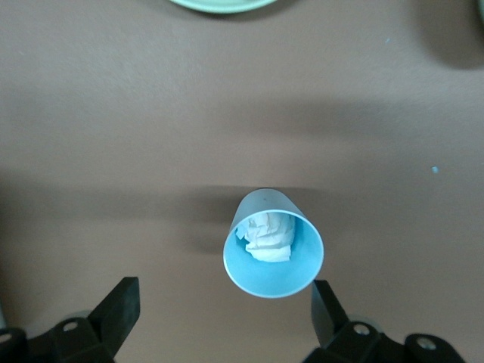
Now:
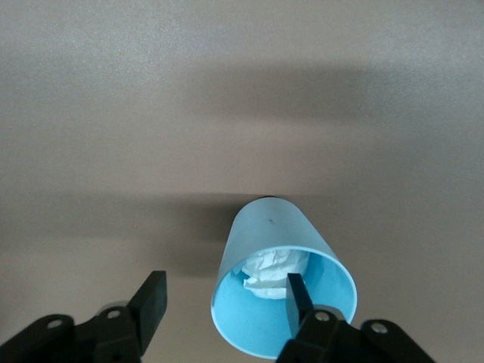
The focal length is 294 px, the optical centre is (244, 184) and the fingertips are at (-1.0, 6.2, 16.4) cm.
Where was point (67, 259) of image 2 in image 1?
[110, 239]
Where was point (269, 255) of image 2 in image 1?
[264, 227]
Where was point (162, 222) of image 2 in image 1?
[183, 208]
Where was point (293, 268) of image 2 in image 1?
[282, 236]
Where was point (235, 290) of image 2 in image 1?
[239, 253]
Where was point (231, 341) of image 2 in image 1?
[239, 285]
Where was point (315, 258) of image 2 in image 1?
[299, 231]
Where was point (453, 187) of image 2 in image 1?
[407, 184]
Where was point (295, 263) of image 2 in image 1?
[283, 232]
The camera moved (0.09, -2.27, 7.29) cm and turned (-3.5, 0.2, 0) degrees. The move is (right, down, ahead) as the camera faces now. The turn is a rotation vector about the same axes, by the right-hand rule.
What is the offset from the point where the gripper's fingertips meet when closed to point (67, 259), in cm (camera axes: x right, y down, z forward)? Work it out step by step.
Match in image 1: (110, 239)
Lens distortion: small
Corrected for the turn = (110, 239) rotated by (3.5, -0.2, 0) degrees = (110, 221)
Parallax in x = 110 - 67 = 43 px
Pixels from centre = 110 - 244 = -134 px
Depth = (focal length * move right - pixels from centre * move ahead) / parallax = (294 * 0.09 - (-134) * 7.29) / 43 = (26.46 - (-976.86)) / 43 = 1003.32 / 43 = 23.3 cm
Right of the camera: about -14.2 cm
Down from the camera: about 6.0 cm
From the fingertips = (right, down, depth) - fingertips = (-14.2, 6.0, 23.3) - (-1.0, 6.2, 16.4) = (-13.2, -0.2, 6.9) cm
Between the fingers? no
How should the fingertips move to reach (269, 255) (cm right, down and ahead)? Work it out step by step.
Match in image 1: (264, 227)
Lens distortion: small
Corrected for the turn = (264, 227) rotated by (3.5, -0.2, 0) degrees = (263, 209)
Parallax in y = 209 - 255 = -46 px
Pixels from centre = 209 - 184 = 25 px
Depth = (focal length * move down - pixels from centre * move ahead) / parallax = (294 * (-2.27) - 25 * 7.29) / (-46) = (-667.38 - 182.25) / (-46) = -849.63 / (-46) = 18.5 cm
Right of the camera = (x - centre x) * depth / focal length = (269 - 244) * 18.5 / 294 = 1.6 cm
Down from the camera = (y - centre y) * depth / focal length = (255 - 184) * 18.5 / 294 = 4.5 cm
From the fingertips = (right, down, depth) - fingertips = (1.6, 4.5, 18.5) - (-1.0, 6.2, 16.4) = (2.6, -1.7, 2.1) cm
Between the fingers? no
